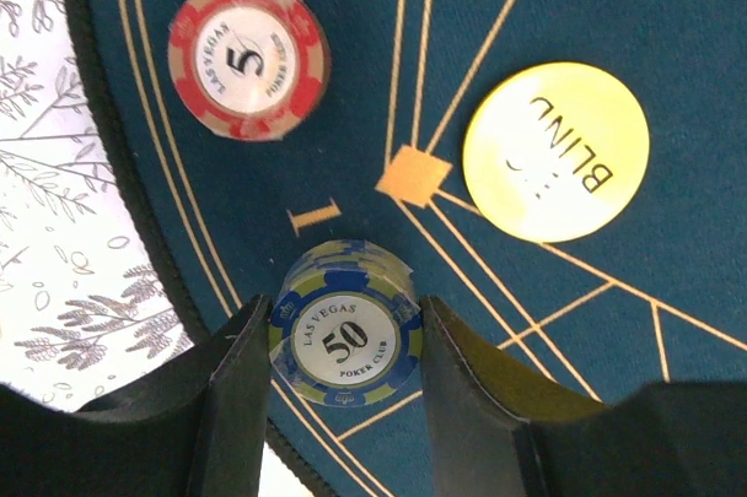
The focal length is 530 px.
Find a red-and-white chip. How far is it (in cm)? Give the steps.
Pixel: (246, 39)
Endpoints: (188, 107), (305, 7)
Span in the image = √((305 - 188)² + (107 - 7)²) = 154 px
True span ≈ 4.0 cm
Depth = focal length · true span / span in the image = 530 · 4.0 / 154 = 13.8 cm
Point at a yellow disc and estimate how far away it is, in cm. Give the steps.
Pixel: (557, 141)
Endpoints: (463, 152), (648, 152)
Span in the image = 648 - 463 = 185 px
True span ≈ 5.1 cm
Depth = focal length · true span / span in the image = 530 · 5.1 / 185 = 14.6 cm
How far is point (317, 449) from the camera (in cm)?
19.4
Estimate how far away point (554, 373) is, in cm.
17.6
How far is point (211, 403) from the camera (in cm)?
7.4
